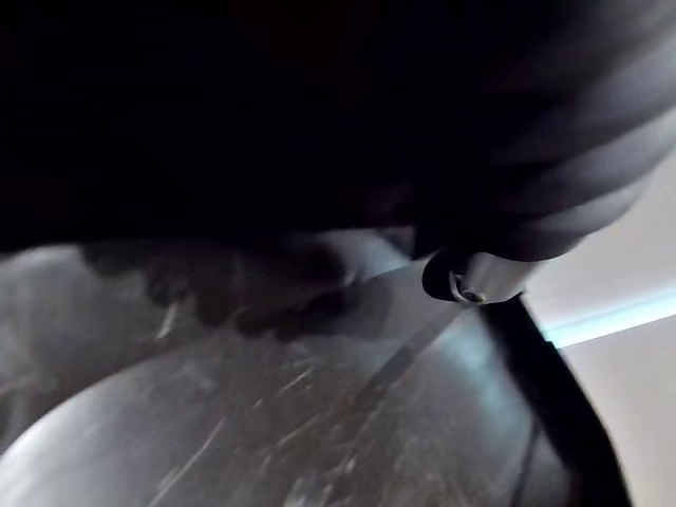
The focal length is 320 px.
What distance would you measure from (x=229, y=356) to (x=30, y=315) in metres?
0.063

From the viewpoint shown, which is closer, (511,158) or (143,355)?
(511,158)

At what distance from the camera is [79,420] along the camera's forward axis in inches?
3.72

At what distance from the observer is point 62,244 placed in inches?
4.45

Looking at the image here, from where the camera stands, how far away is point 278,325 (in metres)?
0.127

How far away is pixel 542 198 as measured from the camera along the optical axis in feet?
0.225

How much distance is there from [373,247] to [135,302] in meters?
0.093

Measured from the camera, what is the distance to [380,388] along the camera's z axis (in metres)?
0.125

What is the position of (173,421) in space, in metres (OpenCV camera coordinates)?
(-0.053, 0.049, 0.098)

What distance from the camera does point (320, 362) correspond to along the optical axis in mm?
124

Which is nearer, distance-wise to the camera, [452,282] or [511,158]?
[511,158]

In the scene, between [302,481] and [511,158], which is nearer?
[511,158]

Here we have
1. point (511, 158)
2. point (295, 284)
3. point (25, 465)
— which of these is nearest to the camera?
point (511, 158)

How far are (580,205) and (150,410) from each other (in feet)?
0.424

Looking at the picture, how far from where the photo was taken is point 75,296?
0.364 ft

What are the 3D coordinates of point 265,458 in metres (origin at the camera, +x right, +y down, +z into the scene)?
(-0.025, 0.062, 0.101)

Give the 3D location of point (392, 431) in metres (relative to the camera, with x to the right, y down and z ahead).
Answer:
(0.017, 0.062, 0.119)

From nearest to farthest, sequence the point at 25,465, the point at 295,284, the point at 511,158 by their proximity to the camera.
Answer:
the point at 511,158, the point at 25,465, the point at 295,284

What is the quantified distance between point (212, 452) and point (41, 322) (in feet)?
0.228

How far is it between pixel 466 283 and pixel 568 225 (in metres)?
0.039

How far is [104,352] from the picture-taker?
0.107 m

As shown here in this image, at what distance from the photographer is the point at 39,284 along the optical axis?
107 mm

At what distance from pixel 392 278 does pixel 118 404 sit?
0.109 m
